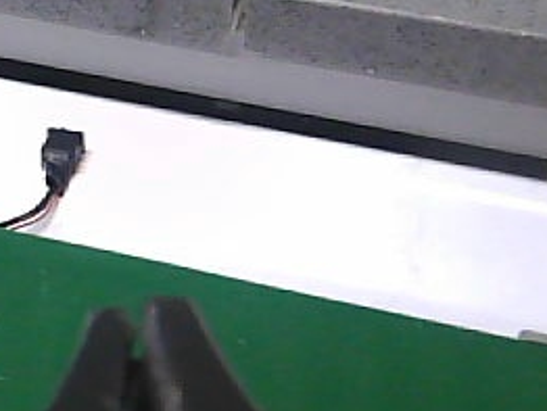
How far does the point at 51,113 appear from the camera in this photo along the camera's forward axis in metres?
0.583

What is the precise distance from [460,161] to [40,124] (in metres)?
0.235

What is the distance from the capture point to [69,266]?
0.409m

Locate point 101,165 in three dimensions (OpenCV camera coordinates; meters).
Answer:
(-0.093, -0.021, 0.555)

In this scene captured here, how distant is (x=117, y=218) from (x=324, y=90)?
13.5 cm

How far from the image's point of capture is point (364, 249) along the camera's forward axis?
1.739 ft

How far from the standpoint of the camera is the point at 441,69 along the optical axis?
0.532 metres

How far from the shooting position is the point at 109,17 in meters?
0.545

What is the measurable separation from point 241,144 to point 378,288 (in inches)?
4.68

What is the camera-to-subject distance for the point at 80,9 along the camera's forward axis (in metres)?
0.544

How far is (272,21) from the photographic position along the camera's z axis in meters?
0.529

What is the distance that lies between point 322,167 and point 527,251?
11.0cm

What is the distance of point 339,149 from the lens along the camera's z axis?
58.2 centimetres

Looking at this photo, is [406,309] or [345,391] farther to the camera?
[406,309]

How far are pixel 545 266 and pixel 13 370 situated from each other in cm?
27.9

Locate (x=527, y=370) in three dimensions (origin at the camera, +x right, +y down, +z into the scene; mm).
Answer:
(90, 58, 397)

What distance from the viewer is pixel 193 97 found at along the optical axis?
1.952 feet

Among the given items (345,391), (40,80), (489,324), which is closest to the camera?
(345,391)

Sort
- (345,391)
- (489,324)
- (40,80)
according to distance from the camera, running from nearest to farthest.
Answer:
(345,391)
(489,324)
(40,80)

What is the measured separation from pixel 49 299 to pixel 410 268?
0.655 feet

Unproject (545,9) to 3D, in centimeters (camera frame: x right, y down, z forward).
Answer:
(13.3, -9.8, 52.7)
